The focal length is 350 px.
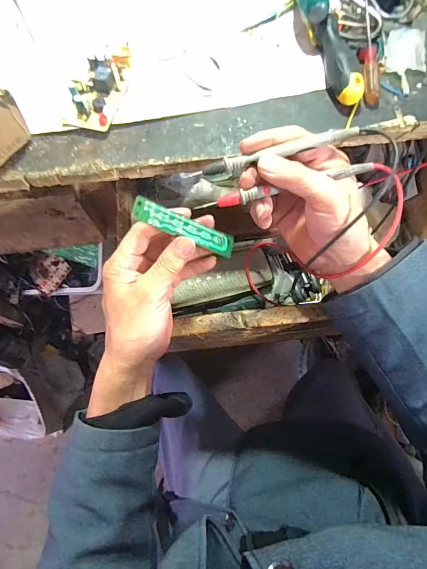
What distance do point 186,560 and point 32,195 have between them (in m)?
0.40

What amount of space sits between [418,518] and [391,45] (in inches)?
21.40

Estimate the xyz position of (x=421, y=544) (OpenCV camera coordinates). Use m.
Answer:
(0.136, 0.171, 0.230)

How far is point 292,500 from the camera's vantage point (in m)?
0.43

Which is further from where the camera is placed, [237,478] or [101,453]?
[237,478]

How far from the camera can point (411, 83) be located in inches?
14.21

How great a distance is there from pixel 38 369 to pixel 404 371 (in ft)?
3.22

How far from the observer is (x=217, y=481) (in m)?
0.50

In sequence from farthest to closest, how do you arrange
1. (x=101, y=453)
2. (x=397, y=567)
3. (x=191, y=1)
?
(x=191, y=1) → (x=101, y=453) → (x=397, y=567)

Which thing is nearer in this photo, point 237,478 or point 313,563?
point 313,563

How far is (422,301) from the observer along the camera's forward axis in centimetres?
30.3

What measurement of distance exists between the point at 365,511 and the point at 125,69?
0.56 meters

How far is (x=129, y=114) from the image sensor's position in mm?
353

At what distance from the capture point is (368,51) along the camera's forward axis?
1.157 ft

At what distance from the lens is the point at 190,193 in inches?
18.51

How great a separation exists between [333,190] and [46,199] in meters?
0.33

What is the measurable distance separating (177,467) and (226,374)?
516mm

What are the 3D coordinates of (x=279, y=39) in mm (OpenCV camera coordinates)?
(72, -268, 384)

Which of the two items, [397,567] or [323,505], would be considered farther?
[323,505]

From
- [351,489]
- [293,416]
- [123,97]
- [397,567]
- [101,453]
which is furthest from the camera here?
[293,416]

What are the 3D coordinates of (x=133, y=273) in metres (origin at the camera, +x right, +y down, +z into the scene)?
(-0.072, -0.010, 0.315)

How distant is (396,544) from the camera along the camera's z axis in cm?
22.7

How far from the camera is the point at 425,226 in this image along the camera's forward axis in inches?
17.25
